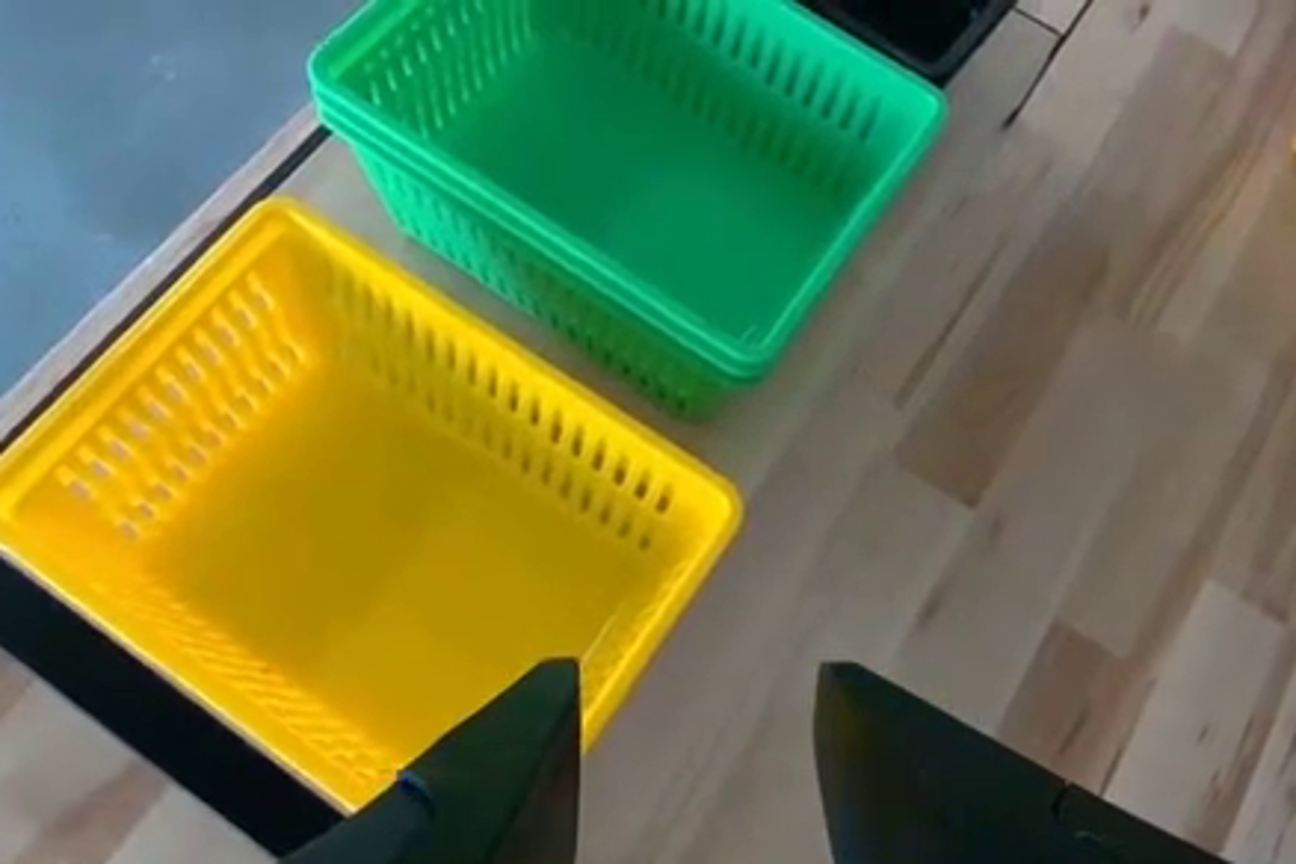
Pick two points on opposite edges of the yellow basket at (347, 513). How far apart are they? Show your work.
True size ~ 15.2 cm
Opposite edges: (105, 355), (618, 700)
Apparent size = sqrt((618 - 105)**2 + (700 - 355)**2) = 618 px
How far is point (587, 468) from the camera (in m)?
0.266
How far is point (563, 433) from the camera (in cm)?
26.0
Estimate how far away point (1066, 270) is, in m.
0.410
